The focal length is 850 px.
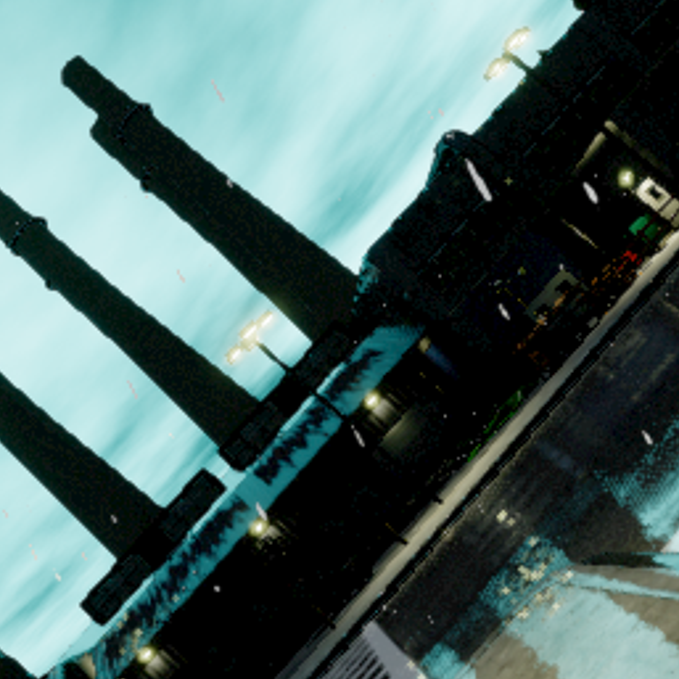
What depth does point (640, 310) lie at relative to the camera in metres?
28.1

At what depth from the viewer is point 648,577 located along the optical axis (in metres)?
8.11

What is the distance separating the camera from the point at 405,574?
86.1 ft

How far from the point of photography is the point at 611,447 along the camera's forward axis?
1565 centimetres

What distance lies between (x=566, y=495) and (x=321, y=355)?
119 feet

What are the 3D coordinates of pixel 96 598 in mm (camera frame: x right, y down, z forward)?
(-14318, 15421, 47367)

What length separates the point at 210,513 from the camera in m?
46.6

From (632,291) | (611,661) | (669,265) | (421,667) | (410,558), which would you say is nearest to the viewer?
(611,661)

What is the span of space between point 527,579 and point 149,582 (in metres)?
36.1

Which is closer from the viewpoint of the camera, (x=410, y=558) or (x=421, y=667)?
(x=421, y=667)

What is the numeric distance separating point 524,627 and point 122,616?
38140mm

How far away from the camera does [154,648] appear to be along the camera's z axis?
1726 inches

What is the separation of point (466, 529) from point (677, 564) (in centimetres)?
1520

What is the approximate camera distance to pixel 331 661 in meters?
25.4

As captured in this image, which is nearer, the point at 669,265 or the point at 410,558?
the point at 410,558

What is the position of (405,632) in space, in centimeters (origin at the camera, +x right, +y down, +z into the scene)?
(151, 684, 1881)

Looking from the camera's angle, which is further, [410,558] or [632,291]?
[632,291]

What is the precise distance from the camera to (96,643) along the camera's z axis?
143ft

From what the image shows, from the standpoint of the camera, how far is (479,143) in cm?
4255

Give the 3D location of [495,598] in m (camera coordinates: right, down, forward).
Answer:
(2.64, 4.49, 14.10)

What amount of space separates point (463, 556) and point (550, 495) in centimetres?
408

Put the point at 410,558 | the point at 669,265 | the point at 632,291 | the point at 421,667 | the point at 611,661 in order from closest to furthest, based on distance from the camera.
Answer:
1. the point at 611,661
2. the point at 421,667
3. the point at 410,558
4. the point at 669,265
5. the point at 632,291

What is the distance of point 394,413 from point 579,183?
1544 centimetres
